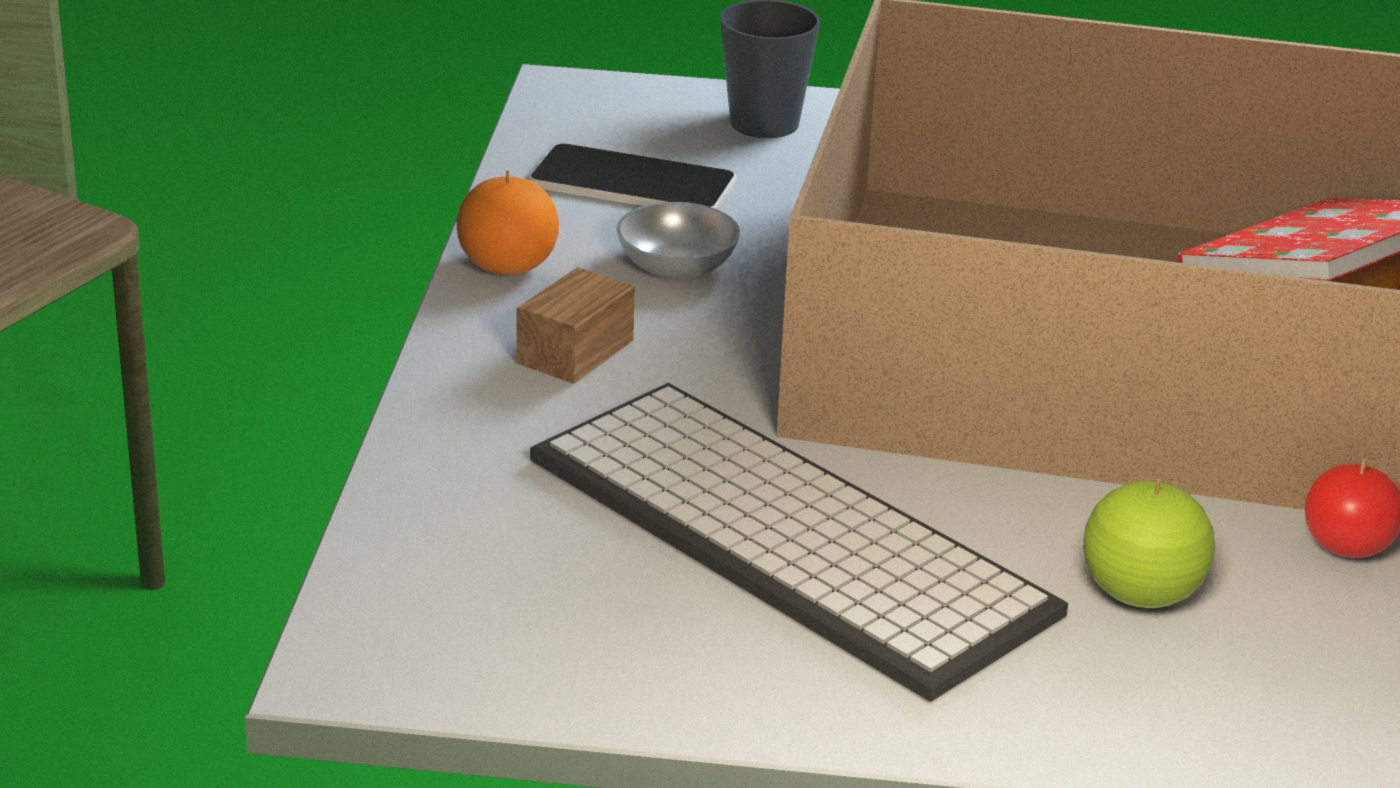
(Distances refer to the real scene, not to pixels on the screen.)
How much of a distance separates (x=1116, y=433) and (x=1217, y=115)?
1.323 ft

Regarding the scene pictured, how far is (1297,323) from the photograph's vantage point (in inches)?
64.87

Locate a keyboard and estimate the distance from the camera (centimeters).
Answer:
(802, 539), 163.2 centimeters

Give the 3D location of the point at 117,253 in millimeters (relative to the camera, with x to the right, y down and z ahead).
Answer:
(-615, -148, 2696)

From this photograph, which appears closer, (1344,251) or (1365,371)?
(1365,371)

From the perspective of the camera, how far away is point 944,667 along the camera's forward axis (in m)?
1.53

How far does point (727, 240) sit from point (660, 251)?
0.05 m

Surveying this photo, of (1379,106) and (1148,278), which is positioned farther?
(1379,106)

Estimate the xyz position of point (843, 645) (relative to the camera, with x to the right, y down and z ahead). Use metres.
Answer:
(0.087, 0.153, 1.557)

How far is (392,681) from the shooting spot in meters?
1.52

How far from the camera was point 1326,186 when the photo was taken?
2.02 m

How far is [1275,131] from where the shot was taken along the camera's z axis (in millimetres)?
2005

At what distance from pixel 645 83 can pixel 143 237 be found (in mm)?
1603

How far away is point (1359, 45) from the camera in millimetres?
4470

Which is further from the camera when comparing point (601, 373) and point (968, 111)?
point (968, 111)

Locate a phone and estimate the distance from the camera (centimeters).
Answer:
[630,177], 209.4 centimeters

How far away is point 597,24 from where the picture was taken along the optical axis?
4.43 meters

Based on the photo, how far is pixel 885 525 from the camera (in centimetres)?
165.1

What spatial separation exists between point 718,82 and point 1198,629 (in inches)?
34.00
